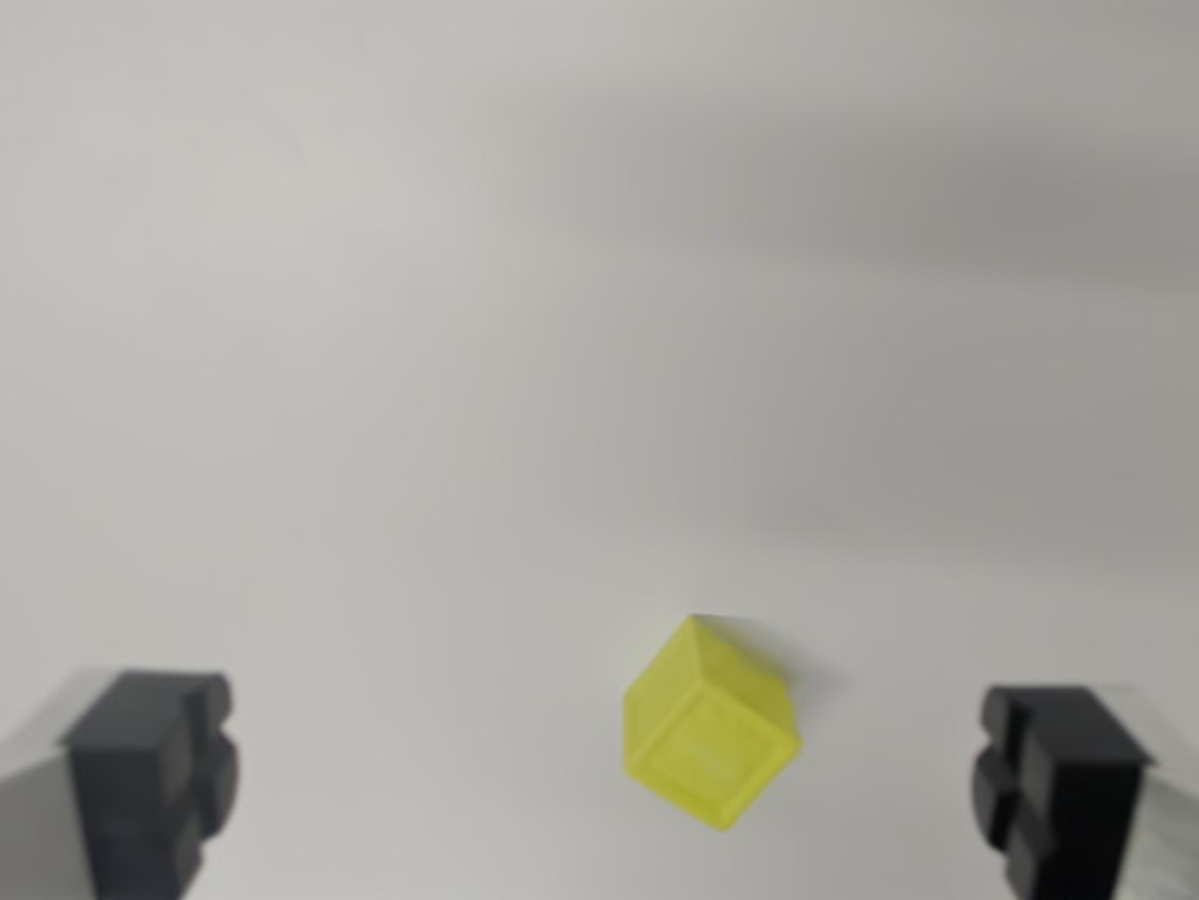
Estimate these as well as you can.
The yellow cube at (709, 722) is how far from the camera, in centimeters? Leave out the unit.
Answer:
39.6
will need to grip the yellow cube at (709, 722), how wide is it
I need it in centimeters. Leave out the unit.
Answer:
7.2
